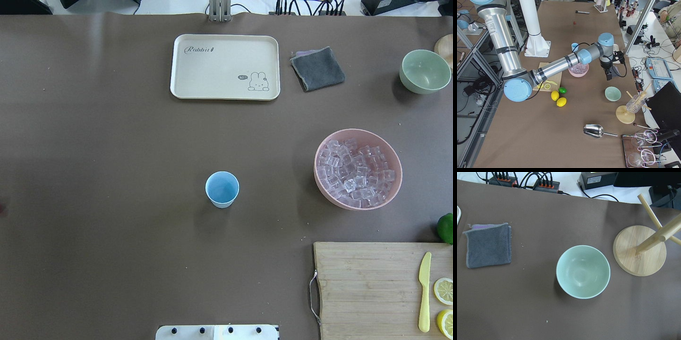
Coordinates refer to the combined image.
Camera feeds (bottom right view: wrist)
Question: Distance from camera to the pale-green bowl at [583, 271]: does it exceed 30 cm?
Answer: Yes

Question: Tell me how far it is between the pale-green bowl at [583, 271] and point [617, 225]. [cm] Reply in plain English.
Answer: About 17.9 cm.

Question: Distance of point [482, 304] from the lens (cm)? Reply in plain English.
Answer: 44.0 cm, roughly.

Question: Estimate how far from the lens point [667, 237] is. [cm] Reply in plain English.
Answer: Approximately 33.3 cm.

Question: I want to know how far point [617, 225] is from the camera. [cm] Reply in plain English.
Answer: Looks like 49.1 cm.

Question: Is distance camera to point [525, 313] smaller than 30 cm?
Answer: No

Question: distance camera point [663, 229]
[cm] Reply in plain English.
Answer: 32.0 cm.

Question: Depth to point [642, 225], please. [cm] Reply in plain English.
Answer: I'd estimate 49.0 cm.

